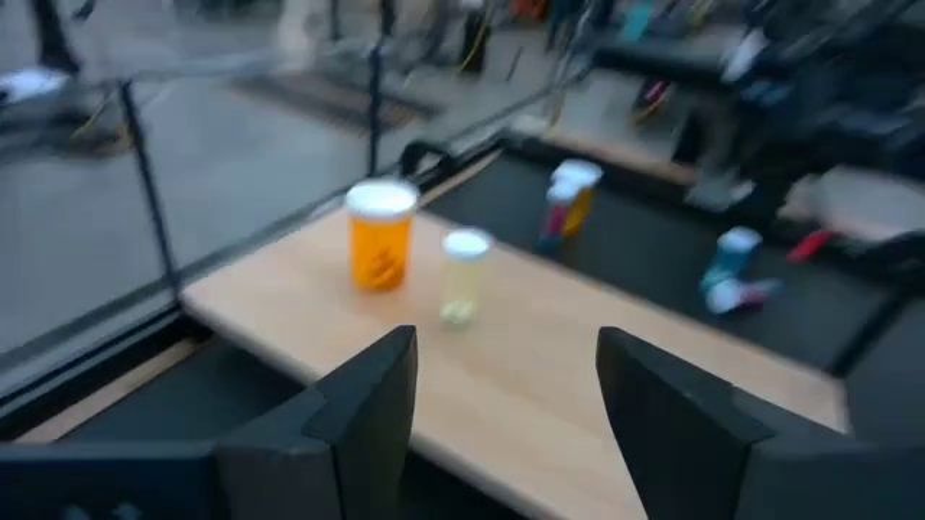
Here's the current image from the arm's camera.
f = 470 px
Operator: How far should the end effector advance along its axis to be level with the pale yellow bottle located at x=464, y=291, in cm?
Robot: 23.4 centimetres.
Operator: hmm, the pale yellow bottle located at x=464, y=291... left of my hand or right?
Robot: Left.
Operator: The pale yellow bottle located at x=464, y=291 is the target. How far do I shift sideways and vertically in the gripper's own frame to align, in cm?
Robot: 1.3 centimetres left and 8.6 centimetres down.
